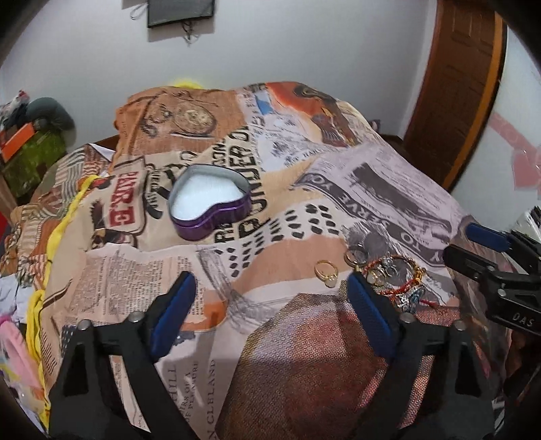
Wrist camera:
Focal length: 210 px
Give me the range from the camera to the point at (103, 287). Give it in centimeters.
15.6 cm
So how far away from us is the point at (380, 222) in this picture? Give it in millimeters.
198 mm
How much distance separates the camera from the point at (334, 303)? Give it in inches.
5.3 in
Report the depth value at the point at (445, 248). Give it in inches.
4.8 in
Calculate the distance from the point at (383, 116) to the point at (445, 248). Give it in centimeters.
204.3 cm
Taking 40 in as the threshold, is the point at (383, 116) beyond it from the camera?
yes
